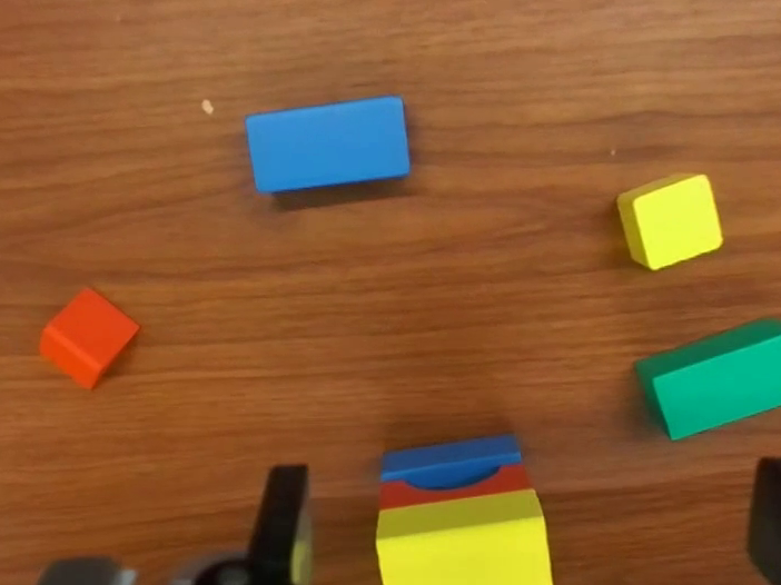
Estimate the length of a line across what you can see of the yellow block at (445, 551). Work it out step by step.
True size ≈ 5.9 cm
Edges: (378, 561), (545, 538)
Size in the image = √((545 − 378)² + (561 − 538)²) = 169 px
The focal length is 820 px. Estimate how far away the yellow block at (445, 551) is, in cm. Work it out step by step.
Depth = focal length × true size / size in the image = 820 × 5.9 / 169 = 28.6 cm
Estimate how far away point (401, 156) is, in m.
0.305
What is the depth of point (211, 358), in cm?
36.6
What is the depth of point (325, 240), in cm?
34.8
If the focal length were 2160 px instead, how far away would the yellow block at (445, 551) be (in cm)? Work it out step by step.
Depth = focal length × true size / size in the image = 2160 × 5.9 / 169 = 75.4 cm
